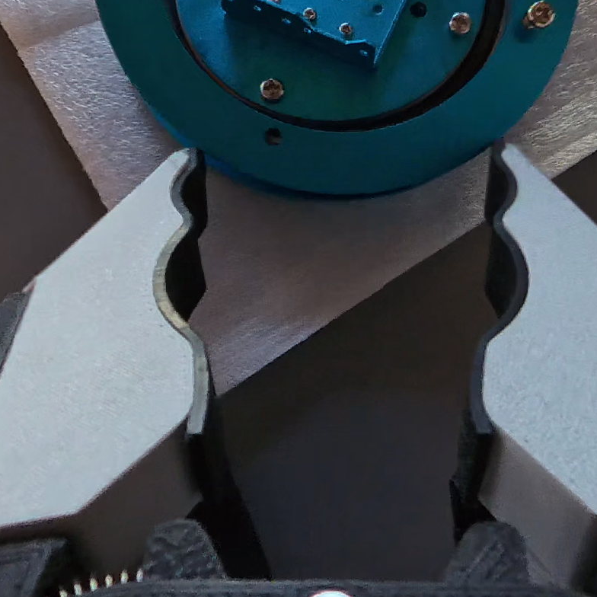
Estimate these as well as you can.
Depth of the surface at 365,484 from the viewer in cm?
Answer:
The image puts the surface at 365,484 at a depth of 16.2 centimetres.
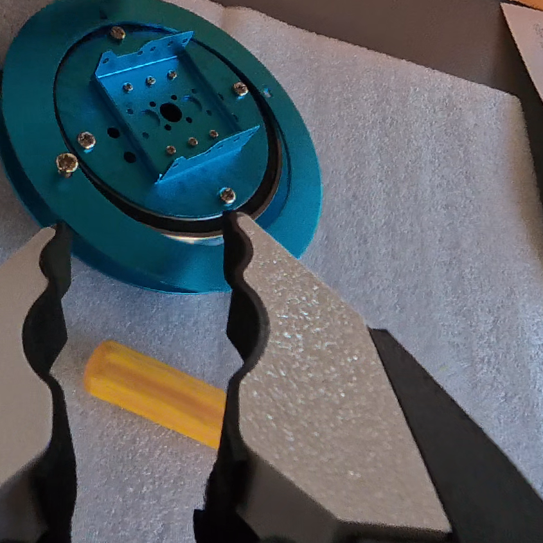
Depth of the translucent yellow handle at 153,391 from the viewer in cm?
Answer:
The image puts the translucent yellow handle at 153,391 at a depth of 15.2 centimetres.
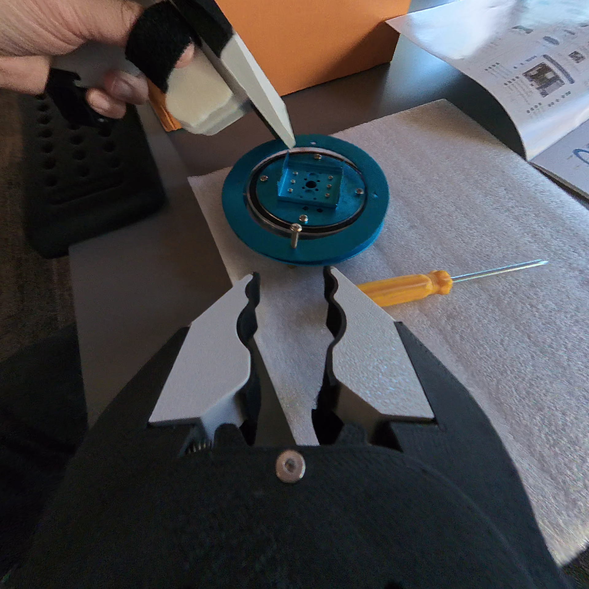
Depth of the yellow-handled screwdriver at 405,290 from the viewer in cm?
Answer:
The image puts the yellow-handled screwdriver at 405,290 at a depth of 15.3 centimetres.
